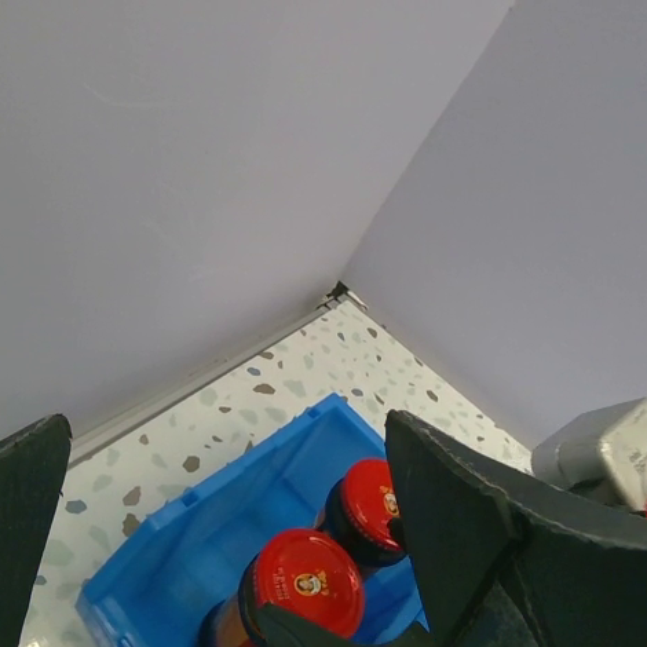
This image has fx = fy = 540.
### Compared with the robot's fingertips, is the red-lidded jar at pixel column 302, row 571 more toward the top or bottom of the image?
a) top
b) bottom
b)

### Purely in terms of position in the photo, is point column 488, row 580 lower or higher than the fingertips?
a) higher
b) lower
b)

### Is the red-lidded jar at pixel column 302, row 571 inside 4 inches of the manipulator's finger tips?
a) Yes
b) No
b)

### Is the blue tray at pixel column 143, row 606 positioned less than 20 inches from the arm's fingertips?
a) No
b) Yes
b)

